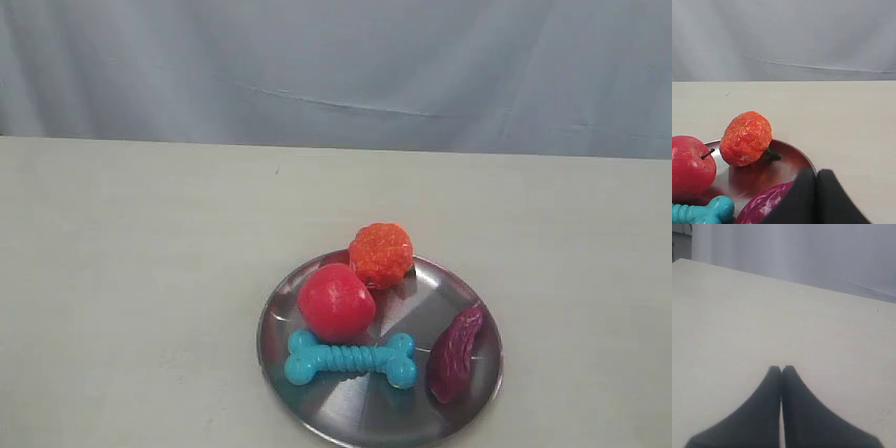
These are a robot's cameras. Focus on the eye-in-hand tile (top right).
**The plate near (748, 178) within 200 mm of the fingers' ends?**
No.

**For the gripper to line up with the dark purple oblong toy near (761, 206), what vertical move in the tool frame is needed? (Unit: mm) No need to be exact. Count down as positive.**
140

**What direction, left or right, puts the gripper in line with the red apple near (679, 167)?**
left

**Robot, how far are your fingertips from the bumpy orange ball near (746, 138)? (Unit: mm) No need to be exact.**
316

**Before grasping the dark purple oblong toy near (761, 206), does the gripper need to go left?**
Yes.

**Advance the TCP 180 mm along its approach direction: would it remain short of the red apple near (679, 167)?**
Yes.

